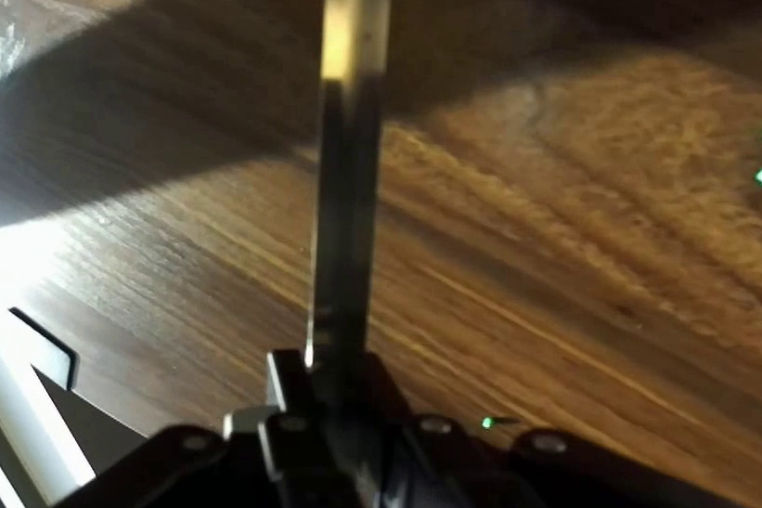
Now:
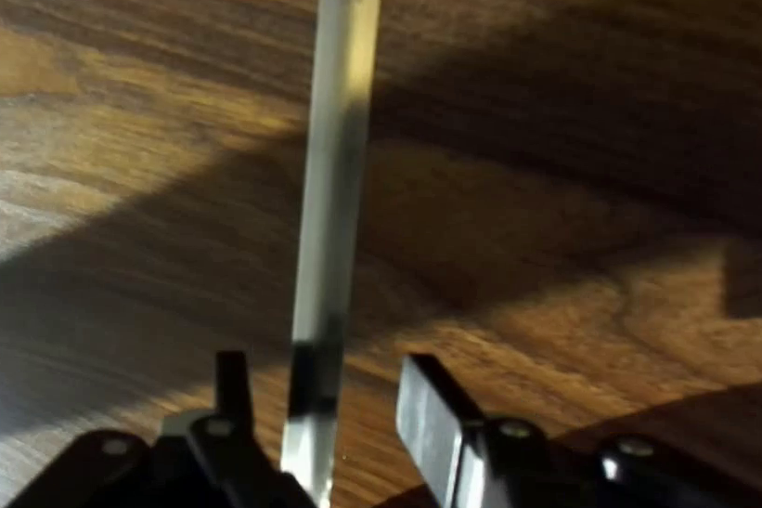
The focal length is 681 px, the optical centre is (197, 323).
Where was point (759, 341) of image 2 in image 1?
[651, 148]
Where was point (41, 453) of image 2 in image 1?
[68, 235]
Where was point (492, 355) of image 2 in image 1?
[426, 155]
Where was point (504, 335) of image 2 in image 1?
[437, 137]
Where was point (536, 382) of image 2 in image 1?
[461, 183]
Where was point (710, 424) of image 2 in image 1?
[601, 230]
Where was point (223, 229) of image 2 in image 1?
[216, 27]
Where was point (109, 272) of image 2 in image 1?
[124, 66]
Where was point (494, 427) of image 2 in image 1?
on the gripper
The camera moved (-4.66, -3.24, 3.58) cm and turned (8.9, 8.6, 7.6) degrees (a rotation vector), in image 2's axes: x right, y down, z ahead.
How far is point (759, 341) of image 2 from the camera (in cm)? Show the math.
In image 1: (651, 148)
Lens distortion: small
With the camera's turn undone = (651, 148) rotated by (-8.9, -8.6, -7.6) degrees = (488, 221)
Shift in x = 488 - 759 = -271 px
Pixels from centre = 488 - 197 = 291 px
Depth = (focal length * move right - pixels from centre * move ahead) / shift = (681 * (-4.66) - 291 * 3.58) / (-271) = (-3173.46 - 1041.78) / (-271) = -4215.24 / (-271) = 15.6 cm
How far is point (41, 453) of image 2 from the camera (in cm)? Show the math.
In image 1: (68, 235)
Lens distortion: small
With the camera's turn undone = (68, 235) rotated by (-8.9, -8.6, -7.6) degrees = (-45, 365)
Shift in y = 365 - 453 = -88 px
Pixels from centre = 365 - 323 = 42 px
Depth = (focal length * move down - pixels from centre * move ahead) / shift = (681 * (-3.24) - 42 * 3.58) / (-88) = (-2206.44 - 150.36) / (-88) = -2356.8 / (-88) = 26.8 cm
